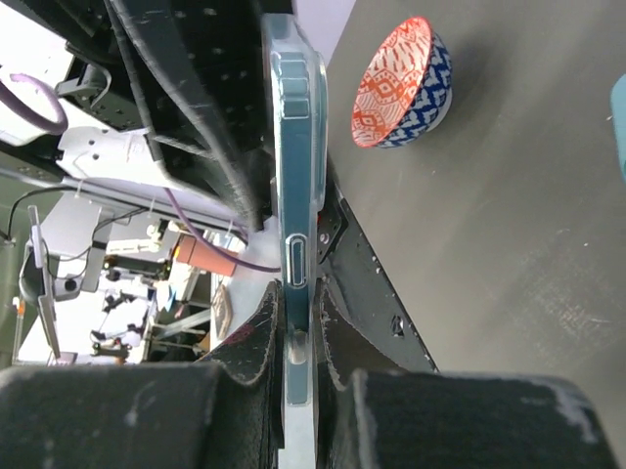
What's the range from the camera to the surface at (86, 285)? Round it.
0.83 meters.

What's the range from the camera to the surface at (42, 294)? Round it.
0.62 meters.

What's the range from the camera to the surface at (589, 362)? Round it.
0.19 meters.

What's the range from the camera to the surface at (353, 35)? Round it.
0.61 meters.

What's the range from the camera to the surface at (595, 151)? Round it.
0.21 meters.

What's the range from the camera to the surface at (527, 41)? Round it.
0.28 meters.

